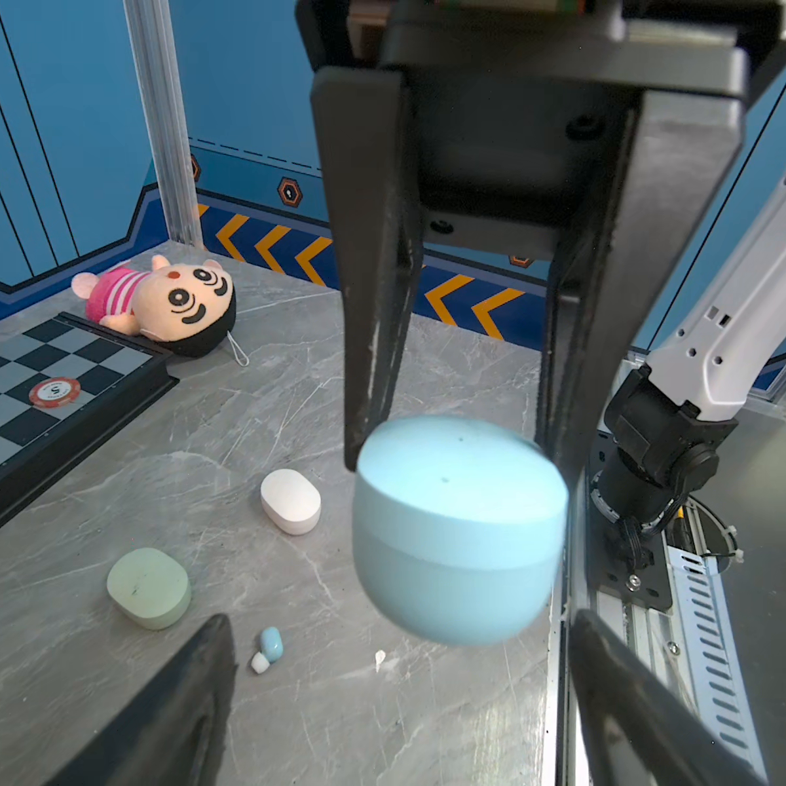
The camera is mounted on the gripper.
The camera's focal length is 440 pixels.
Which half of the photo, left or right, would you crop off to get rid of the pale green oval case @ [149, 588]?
left

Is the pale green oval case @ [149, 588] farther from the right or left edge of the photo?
right

